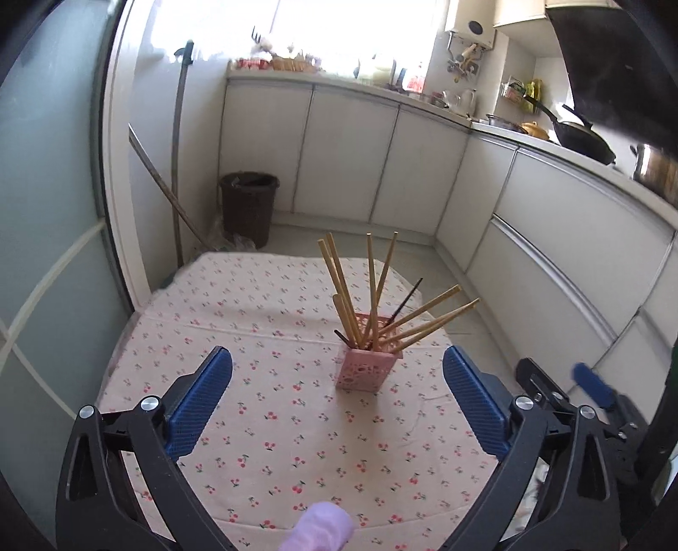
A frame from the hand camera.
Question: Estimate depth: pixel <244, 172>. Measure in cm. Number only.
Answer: 105.9

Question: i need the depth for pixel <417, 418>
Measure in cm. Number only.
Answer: 34.3

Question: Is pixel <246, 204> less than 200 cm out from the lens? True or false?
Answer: true

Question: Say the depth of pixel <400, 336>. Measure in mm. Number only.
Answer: 319

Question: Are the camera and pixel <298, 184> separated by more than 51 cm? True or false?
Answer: true

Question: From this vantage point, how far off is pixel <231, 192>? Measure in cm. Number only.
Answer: 92.1

